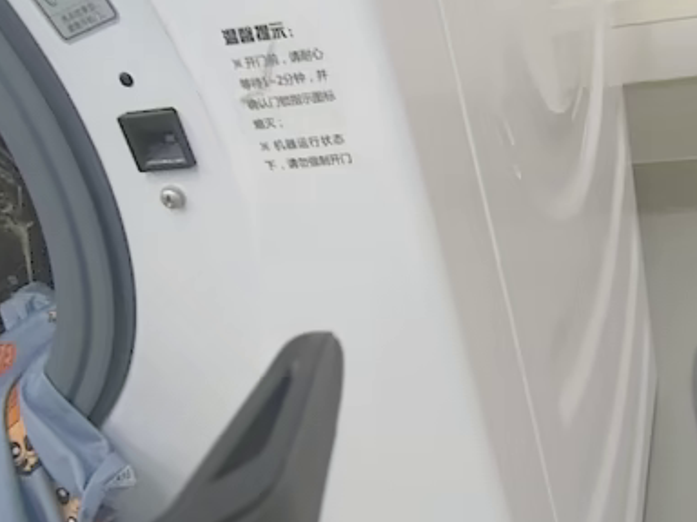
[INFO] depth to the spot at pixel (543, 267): 41.9 centimeters
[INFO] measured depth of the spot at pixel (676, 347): 89.0 centimeters
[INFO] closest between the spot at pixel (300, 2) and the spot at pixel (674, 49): The spot at pixel (300, 2)
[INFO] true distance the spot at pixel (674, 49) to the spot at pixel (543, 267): 92.5 centimeters
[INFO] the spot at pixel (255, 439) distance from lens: 9.6 centimeters
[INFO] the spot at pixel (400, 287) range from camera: 30.0 centimeters
